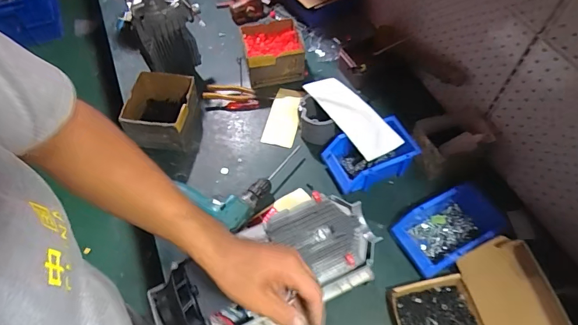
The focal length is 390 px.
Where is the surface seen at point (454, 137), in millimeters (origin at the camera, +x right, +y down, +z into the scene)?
(360, -54, 853)

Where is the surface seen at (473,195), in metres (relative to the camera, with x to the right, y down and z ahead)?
(0.365, 0.066, 0.774)

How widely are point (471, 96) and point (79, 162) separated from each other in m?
0.78

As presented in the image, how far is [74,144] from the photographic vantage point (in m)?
0.41

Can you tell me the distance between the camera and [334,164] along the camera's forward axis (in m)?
0.87

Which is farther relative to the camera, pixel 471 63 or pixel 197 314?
pixel 471 63

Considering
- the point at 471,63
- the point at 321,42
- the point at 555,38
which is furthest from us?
the point at 321,42

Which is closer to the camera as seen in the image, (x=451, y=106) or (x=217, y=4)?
(x=451, y=106)

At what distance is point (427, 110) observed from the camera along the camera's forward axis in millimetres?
961

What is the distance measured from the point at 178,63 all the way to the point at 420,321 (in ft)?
2.58

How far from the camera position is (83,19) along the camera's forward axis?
2469mm

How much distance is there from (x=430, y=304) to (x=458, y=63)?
0.53 metres

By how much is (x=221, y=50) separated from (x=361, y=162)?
1.701 ft

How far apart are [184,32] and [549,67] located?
0.78 meters

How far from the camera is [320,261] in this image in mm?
591

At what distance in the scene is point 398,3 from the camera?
97.7 centimetres

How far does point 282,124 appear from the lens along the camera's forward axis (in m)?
1.03

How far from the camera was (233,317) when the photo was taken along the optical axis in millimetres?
616

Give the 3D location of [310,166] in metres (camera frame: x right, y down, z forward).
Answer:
(0.049, 0.010, 0.901)

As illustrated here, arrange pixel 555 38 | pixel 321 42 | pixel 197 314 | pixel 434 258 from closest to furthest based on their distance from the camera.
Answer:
pixel 197 314
pixel 555 38
pixel 434 258
pixel 321 42

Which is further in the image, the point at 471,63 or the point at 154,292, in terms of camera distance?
the point at 471,63

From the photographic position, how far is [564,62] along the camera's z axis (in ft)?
2.14

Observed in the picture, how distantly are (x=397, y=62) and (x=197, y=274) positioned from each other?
2.368ft
